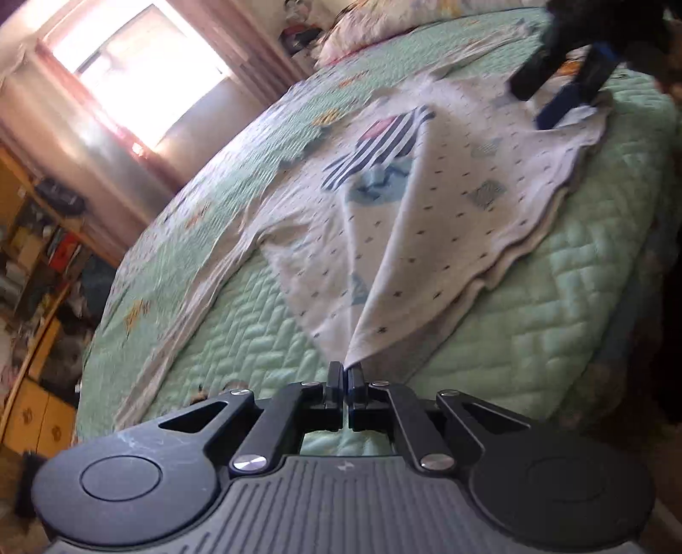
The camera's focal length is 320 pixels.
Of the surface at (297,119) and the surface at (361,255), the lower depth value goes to the surface at (361,255).
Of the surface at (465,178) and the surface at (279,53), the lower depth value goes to the surface at (465,178).
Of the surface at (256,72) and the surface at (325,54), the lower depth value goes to the surface at (325,54).
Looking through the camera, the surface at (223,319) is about 318 millimetres away.
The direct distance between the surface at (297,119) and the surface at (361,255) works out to 704 millimetres.
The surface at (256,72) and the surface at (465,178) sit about 2501 millimetres from each other.
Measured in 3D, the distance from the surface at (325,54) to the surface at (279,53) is 796 millimetres.
